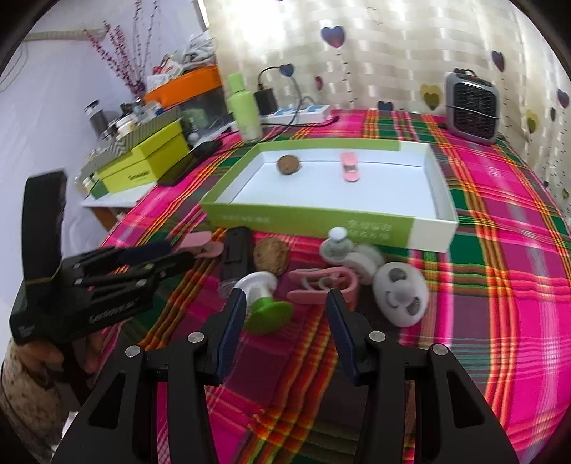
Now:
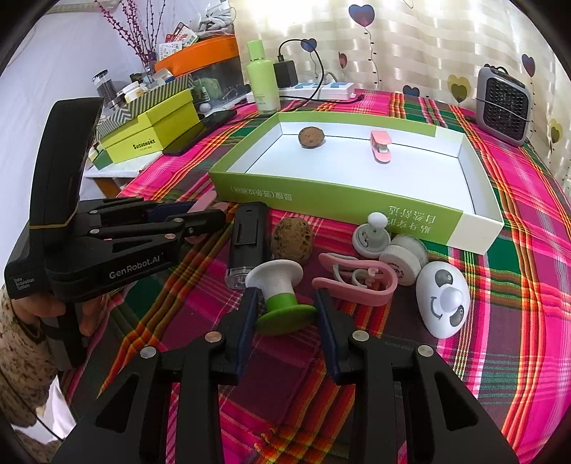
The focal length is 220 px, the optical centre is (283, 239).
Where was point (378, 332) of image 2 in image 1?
hidden
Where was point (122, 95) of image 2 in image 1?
[114, 126]
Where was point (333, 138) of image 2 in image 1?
[309, 163]
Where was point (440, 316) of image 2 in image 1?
[396, 307]
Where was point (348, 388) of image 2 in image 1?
[322, 371]
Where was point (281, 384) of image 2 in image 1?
[267, 371]
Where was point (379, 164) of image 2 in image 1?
[349, 183]
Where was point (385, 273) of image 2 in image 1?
[346, 276]
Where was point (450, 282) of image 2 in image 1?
[404, 278]
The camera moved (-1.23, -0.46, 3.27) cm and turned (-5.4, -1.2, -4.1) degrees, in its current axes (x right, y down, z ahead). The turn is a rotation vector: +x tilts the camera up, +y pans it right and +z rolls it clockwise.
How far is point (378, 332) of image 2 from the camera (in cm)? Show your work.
Same point in image 1: hidden, so can't triangulate
Depth ≈ 10.8 cm
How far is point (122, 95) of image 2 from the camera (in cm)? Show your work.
Same point in image 1: (114, 126)
Lens distortion: too large to triangulate
Depth ≈ 58.1 cm
